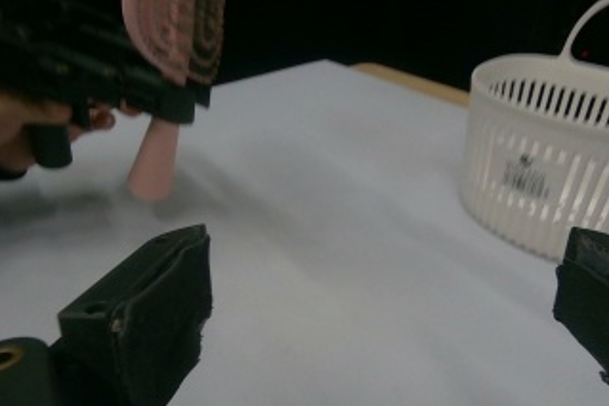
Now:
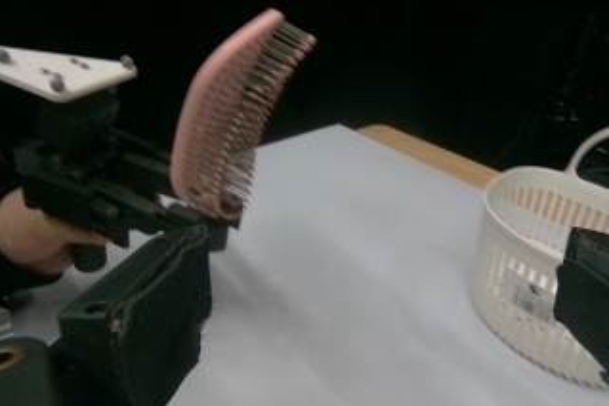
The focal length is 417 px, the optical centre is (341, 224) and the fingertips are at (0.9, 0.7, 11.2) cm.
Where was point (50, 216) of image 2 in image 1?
out of view
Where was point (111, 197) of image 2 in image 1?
[64, 58]
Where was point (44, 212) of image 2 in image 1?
out of view
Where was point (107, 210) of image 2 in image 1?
[57, 67]
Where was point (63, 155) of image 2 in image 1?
[6, 10]
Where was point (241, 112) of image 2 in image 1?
out of view
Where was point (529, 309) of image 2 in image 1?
[520, 186]
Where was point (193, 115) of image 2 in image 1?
out of view
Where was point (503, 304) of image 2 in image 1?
[492, 190]
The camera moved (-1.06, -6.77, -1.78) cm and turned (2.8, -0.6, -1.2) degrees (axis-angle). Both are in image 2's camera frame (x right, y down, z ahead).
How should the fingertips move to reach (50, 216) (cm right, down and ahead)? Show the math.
In image 1: out of view, so can't triangulate
Depth ≈ 26.4 cm
Right of the camera ≈ -18.6 cm
Down from the camera ≈ -0.5 cm
From the fingertips = (right, down, depth) - fingertips = (-18.6, -0.5, 26.4) - (0.9, 0.7, 11.2) = (-19.5, -1.2, 15.2) cm
Between the fingers? no
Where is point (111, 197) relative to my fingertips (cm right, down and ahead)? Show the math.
In image 1: (64, 58)
Lens distortion: small
Corrected for the turn = (64, 58) rotated by (-2.8, 0.6, 1.2) degrees = (78, 77)
Parallax in y = 77 - 197 = -120 px
Pixels from centre = 77 - 224 = -147 px
Depth = (focal length * move down - pixels from centre * move ahead) / parallax = (417 * (-6.77) - (-147) * (-1.78)) / (-120) = (-2823.09 - 261.66) / (-120) = -3084.75 / (-120) = 25.7 cm
Right of the camera = (x - centre x) * depth / focal length = (111 - 341) * 25.7 / 417 = -14.2 cm
Down from the camera = (y - centre y) * depth / focal length = (197 - 224) * 25.7 / 417 = -1.7 cm
From the fingertips = (right, down, depth) - fingertips = (-14.2, -1.7, 25.7) - (0.9, 0.7, 11.2) = (-15.1, -2.4, 14.5) cm
Between the fingers? no
